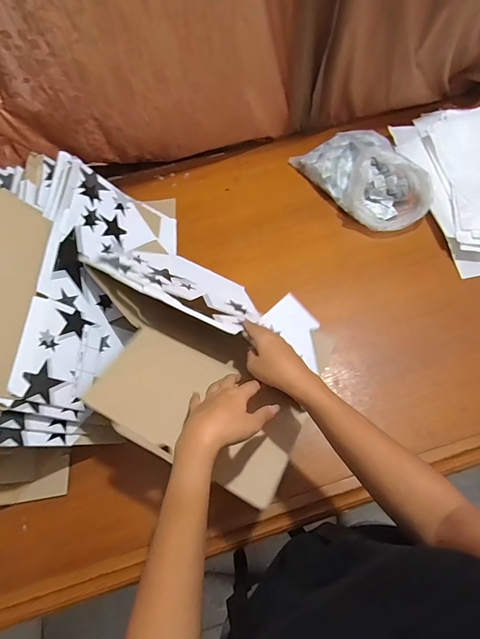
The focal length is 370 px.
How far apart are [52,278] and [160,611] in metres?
0.43

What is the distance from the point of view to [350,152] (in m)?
0.75

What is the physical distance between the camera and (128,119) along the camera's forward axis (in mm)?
714

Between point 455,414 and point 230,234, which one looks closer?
point 455,414

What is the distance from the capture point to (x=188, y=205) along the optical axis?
78.2 centimetres

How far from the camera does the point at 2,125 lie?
2.226ft

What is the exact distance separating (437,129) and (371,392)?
607mm

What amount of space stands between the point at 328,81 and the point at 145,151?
420 mm

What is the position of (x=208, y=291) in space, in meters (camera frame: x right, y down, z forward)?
(-0.053, -0.048, 0.623)

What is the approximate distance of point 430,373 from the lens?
0.60 metres

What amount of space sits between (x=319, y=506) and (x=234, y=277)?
42.3 cm

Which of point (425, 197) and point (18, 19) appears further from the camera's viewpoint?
point (425, 197)

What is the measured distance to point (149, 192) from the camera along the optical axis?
0.80 m

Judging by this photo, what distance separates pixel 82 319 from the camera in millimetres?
554

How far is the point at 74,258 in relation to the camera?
56.3 centimetres

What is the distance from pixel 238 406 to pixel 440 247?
0.55 meters

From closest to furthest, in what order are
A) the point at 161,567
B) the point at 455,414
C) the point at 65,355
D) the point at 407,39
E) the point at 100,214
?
the point at 161,567 < the point at 65,355 < the point at 455,414 < the point at 100,214 < the point at 407,39

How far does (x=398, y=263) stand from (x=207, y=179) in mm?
448

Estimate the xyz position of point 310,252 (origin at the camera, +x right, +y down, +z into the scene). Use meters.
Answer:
(0.138, -0.133, 0.719)

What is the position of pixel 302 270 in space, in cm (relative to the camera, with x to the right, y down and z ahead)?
(12.2, -9.7, 71.3)

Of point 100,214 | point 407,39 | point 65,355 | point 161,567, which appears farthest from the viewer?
point 407,39

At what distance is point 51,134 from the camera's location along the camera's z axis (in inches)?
29.06

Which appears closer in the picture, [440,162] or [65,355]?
[65,355]
